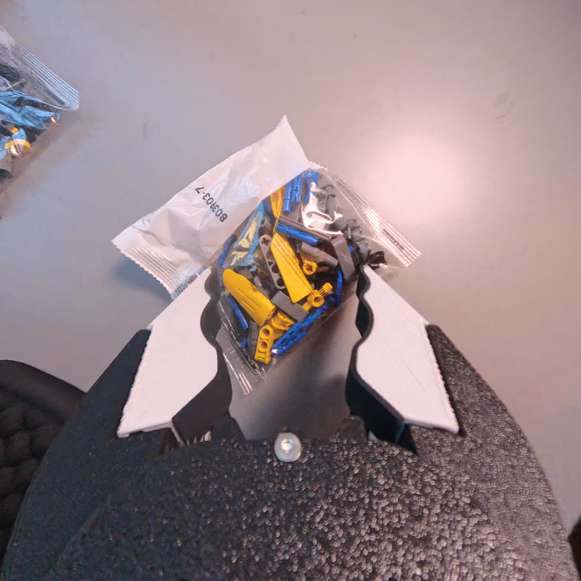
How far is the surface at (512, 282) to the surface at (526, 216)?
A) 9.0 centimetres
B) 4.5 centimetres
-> B
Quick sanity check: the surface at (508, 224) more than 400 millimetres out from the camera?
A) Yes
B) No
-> B
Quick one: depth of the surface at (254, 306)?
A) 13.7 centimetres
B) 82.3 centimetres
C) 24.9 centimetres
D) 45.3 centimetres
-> A
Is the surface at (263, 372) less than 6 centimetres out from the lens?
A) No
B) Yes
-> A
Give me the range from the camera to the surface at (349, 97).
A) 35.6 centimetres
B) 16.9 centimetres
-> B
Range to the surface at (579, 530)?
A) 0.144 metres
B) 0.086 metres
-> A
